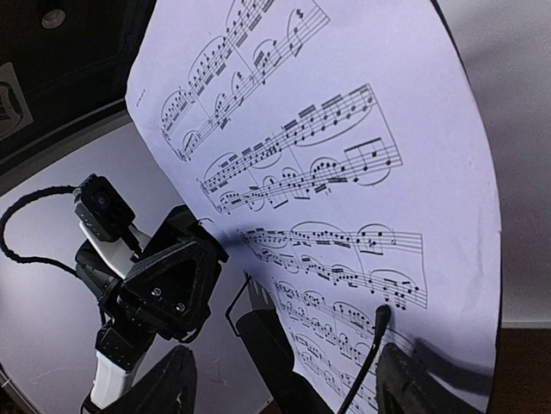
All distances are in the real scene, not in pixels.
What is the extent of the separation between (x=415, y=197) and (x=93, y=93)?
3.47 meters

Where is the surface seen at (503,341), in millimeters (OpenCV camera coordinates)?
(547, 335, 514)

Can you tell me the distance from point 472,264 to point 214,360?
874mm

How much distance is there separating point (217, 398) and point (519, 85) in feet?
3.52

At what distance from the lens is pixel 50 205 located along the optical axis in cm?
60.6

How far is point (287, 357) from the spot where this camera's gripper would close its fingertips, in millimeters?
227

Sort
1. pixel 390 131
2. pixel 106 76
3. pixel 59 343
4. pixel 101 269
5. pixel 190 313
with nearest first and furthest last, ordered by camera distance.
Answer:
pixel 390 131
pixel 190 313
pixel 101 269
pixel 59 343
pixel 106 76

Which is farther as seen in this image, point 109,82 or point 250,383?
point 109,82

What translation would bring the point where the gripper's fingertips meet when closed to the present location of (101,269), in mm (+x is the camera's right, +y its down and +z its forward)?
(-187, 12, 167)

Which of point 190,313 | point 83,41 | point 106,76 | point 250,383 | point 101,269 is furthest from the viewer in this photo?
point 106,76

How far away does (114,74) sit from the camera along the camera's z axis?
2.64 metres

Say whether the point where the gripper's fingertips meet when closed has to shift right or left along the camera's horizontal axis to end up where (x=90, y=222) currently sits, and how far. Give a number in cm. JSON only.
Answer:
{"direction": "left", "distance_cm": 15.4}

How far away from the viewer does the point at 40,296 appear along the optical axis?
0.55 meters

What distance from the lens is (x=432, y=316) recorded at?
0.08m

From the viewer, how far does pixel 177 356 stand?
8.2 centimetres

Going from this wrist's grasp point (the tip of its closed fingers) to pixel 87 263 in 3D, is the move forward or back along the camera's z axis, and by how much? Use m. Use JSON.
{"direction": "forward", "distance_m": 0.171}

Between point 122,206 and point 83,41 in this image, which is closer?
point 122,206

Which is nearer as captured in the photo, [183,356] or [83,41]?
[183,356]

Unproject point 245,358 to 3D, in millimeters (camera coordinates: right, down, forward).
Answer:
(-107, 478, 824)

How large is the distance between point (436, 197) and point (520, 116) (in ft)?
1.73

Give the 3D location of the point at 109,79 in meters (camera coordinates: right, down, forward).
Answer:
(-1.879, -1.380, 2.644)

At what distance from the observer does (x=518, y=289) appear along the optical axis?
0.51m

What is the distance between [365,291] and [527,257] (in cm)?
63.0

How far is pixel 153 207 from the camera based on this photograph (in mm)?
758

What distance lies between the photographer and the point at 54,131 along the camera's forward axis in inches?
92.49

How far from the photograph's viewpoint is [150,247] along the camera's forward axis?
0.22 meters

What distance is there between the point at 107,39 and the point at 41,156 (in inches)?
54.24
